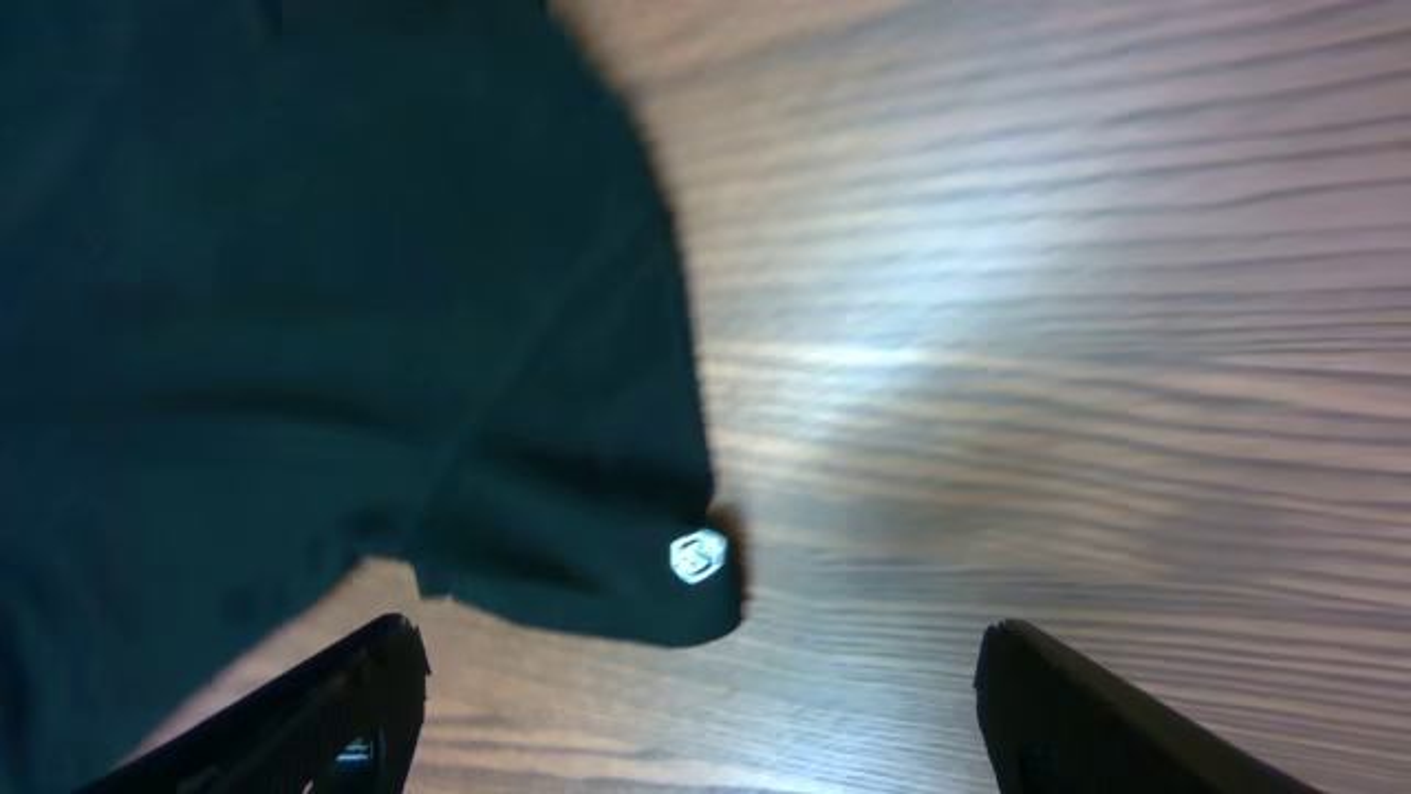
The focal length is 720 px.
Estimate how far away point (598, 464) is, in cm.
28.7
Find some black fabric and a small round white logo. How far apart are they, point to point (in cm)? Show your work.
Black fabric: pixel (345, 331), depth ≈ 31.7 cm
Small round white logo: pixel (697, 550), depth ≈ 25.9 cm
Difference in the image plane ≈ 17.8 cm
Depth difference = 31.7 − 25.9 = 5.8 cm
Total distance = √(difference in the image plane² + depth difference²) = √(17.8² + 5.8²) = 18.7 cm
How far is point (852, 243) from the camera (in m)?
0.25
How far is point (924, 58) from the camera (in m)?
0.24
